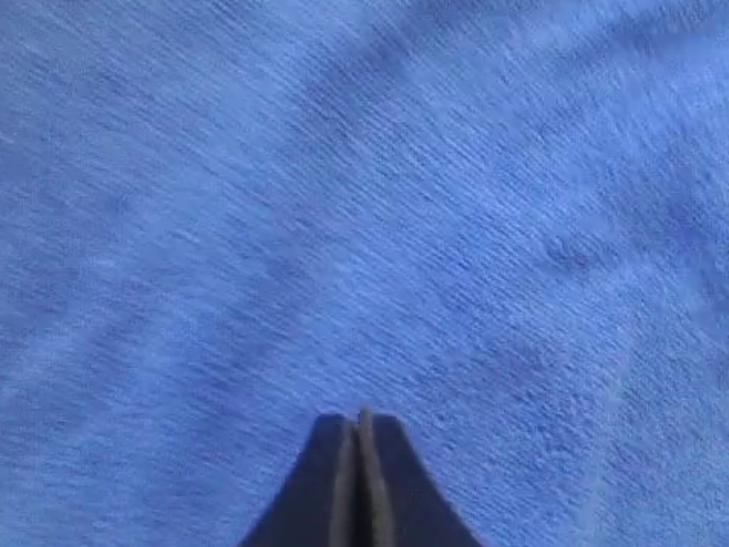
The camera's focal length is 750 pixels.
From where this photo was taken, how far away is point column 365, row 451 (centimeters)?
Roughly 10.1cm
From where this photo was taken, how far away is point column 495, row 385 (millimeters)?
Roughly 152mm
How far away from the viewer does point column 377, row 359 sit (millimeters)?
Roughly 145mm
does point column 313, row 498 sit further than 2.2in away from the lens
Yes
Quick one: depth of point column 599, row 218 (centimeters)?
Roughly 15.8cm
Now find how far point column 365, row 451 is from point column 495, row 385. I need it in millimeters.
Roughly 57mm
